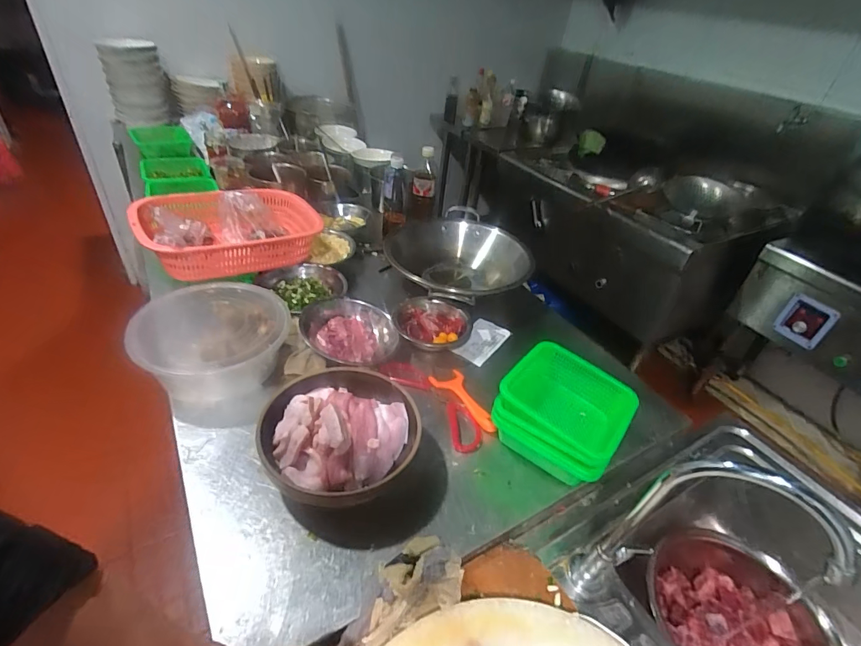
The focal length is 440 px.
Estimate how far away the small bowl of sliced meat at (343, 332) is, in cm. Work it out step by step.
Edges: (298, 327), (399, 336)
Real span ≈ 19.6 cm
Span in the image = √((399 − 298)² + (336 − 327)²) = 101 px
Distance = focal length × real span ÷ span in the image = 440 × 19.6 ÷ 101 = 85.4 cm
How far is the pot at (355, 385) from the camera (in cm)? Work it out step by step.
Edges: (254, 437), (421, 437)
Real span ≈ 23.9 cm
Span in the image = 421 − 254 = 167 px
Distance = focal length × real span ÷ span in the image = 440 × 23.9 ÷ 167 = 63.0 cm
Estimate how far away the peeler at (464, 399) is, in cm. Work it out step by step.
Edges: (430, 376), (495, 433)
Real span ≈ 14.8 cm
Span in the image = √((495 − 430)² + (433 − 376)²) = 86 px
Distance = focal length × real span ÷ span in the image = 440 × 14.8 ÷ 86 = 75.7 cm
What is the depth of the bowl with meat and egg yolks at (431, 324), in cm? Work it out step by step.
Edges: (391, 316), (469, 333)
Real span ≈ 16.1 cm
Span in the image = √((469 − 391)² + (333 − 316)²) = 80 px
Distance = focal length × real span ÷ span in the image = 440 × 16.1 ÷ 80 = 88.6 cm
